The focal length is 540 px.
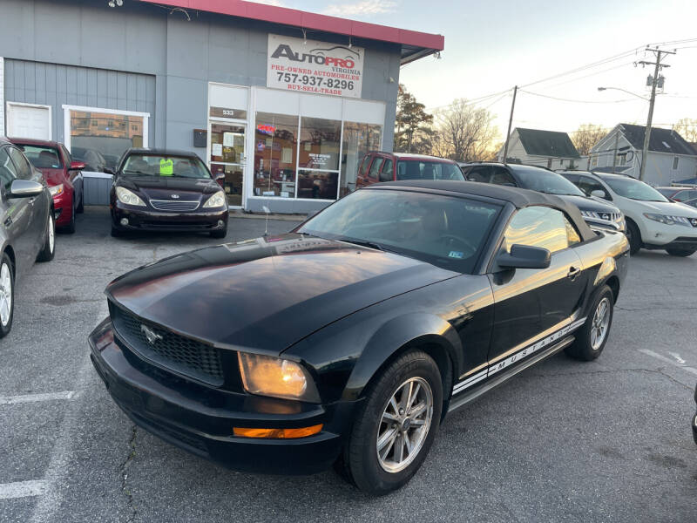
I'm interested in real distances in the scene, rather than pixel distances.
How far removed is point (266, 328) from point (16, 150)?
17.5 ft

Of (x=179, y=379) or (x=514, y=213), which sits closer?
(x=179, y=379)

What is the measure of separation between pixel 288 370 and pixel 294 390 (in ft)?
0.29

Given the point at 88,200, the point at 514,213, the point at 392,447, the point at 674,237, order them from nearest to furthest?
the point at 392,447 < the point at 514,213 < the point at 674,237 < the point at 88,200

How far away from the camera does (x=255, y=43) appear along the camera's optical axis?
1386cm

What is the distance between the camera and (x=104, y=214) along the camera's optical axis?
465 inches

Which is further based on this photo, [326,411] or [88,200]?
[88,200]

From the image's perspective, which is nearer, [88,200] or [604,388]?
[604,388]

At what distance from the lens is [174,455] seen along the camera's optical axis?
9.21 ft

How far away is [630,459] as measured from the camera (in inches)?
124

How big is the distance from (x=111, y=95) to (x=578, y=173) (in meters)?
11.2

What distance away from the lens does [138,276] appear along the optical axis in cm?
301

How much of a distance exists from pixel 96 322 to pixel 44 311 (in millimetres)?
612

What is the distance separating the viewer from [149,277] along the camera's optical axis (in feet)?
9.64

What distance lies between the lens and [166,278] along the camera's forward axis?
2.86m

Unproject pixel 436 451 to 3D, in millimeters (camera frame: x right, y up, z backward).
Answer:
(498, -1079, -3068)

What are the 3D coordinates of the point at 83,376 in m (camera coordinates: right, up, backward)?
(-1.83, -0.79, -3.72)

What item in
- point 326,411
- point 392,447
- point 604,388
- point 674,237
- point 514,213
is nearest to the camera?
point 326,411

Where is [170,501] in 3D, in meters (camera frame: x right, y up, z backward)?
(-0.81, -1.09, -2.45)

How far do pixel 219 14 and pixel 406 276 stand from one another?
1258cm

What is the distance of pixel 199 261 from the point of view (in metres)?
3.11

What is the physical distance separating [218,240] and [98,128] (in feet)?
19.6

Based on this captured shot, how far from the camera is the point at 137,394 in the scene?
2.41m
